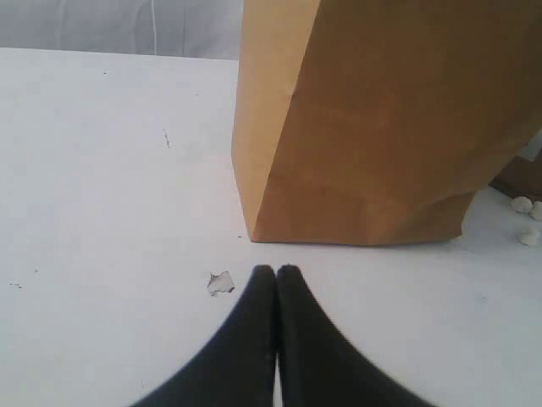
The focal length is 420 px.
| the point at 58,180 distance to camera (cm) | 41.0 |
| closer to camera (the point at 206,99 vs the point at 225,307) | point at 225,307 |
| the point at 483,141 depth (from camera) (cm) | 32.8 |
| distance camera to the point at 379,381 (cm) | 6.6 |
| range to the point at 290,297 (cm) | 9.6 |
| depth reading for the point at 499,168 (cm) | 36.0 |
